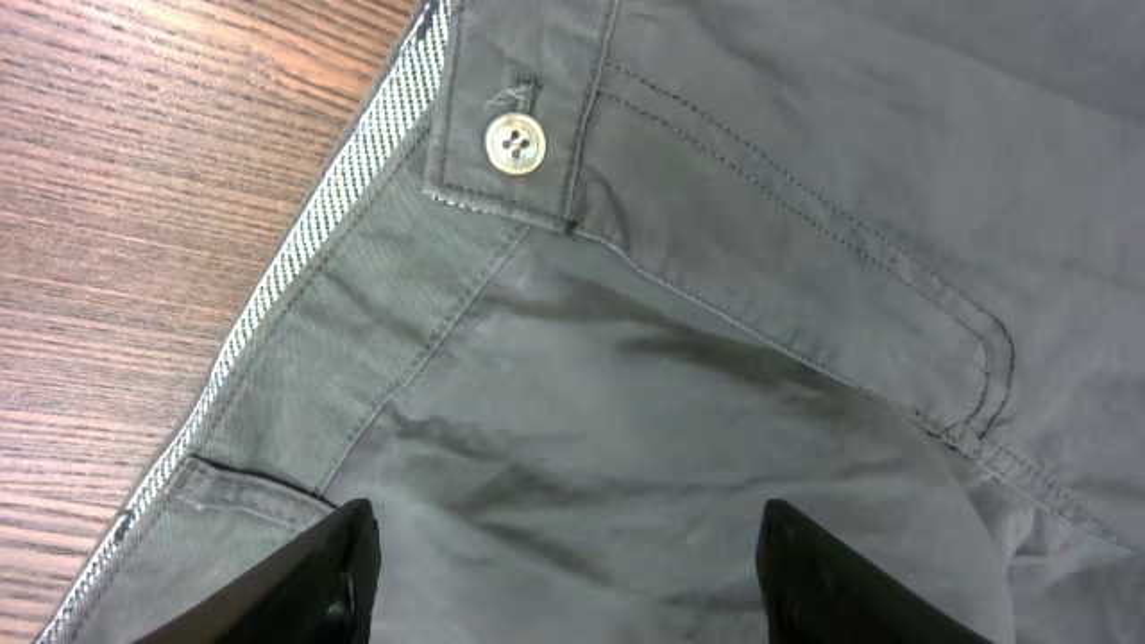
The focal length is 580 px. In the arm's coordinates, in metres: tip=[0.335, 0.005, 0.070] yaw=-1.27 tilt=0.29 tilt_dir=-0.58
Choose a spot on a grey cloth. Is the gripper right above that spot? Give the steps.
Grey cloth: pixel (793, 296)
Spot straight below the gripper: (509, 364)
Error right in the image ≈ 0.093 m
Error up in the image ≈ 0.016 m
Image right, in the arm's axes = (cos(yaw), sin(yaw)) = (cos(-1.27), sin(-1.27)) = (0.296, -0.955)
Image up, in the arm's axes = (-sin(yaw), cos(yaw)) = (0.955, 0.296)
Move = error right × image right + error up × image up = 0.093 × (0.296, -0.955) + 0.016 × (0.955, 0.296) = (0.043, -0.084) m
Goal = tip + move = (0.335, 0.005) + (0.043, -0.084) = (0.378, -0.079) m
Distance to move = √(0.043² + (-0.084)²) = 0.094 m
Lined up (within 0.02 m)? 0.094 ≥ 0.02, so no
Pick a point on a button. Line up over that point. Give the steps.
Button: pixel (514, 135)
Spot straight below the gripper: (509, 364)
Error right in the image ≈ 0.002 m
Error up in the image ≈ 0.064 m
Image right, in the arm's axes = (cos(yaw), sin(yaw)) = (cos(-1.27), sin(-1.27)) = (0.296, -0.955)
Image up, in the arm's axes = (-sin(yaw), cos(yaw)) = (0.955, 0.296)
Move = error right × image right + error up × image up = 0.002 × (0.296, -0.955) + 0.064 × (0.955, 0.296) = (0.062, 0.017) m
Goal = tip + move = (0.335, 0.005) + (0.062, 0.017) = (0.397, 0.022) m
Distance to move = √(0.062² + 0.017²) = 0.064 m
Lined up to begin with (within 0.02 m)? 0.064 ≥ 0.02, so no
